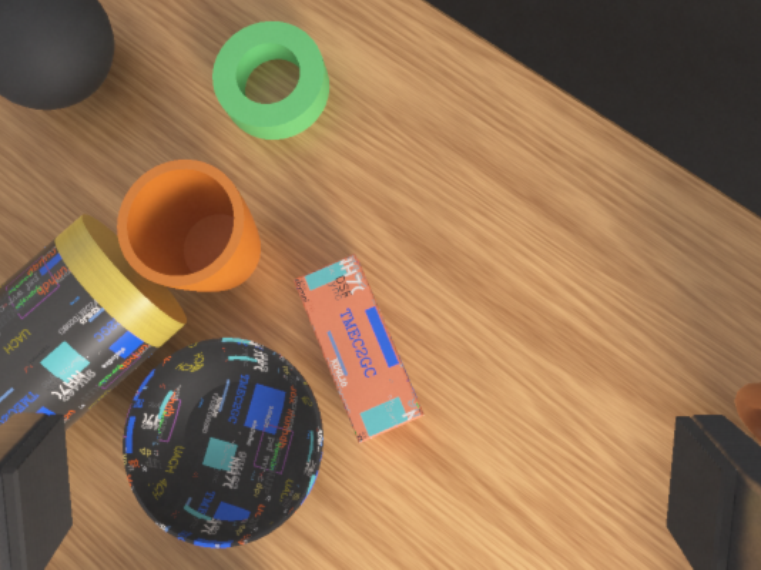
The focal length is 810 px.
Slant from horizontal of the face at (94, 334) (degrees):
37
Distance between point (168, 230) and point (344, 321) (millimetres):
95
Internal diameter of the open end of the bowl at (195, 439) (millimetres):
84
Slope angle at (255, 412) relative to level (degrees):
0
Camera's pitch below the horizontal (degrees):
80
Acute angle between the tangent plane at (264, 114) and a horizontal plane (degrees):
0
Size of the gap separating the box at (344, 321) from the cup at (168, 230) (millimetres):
22
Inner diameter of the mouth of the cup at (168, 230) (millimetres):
46
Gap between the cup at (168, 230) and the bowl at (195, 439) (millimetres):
22
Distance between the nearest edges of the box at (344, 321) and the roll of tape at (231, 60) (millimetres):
73
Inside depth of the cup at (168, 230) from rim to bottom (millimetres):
57
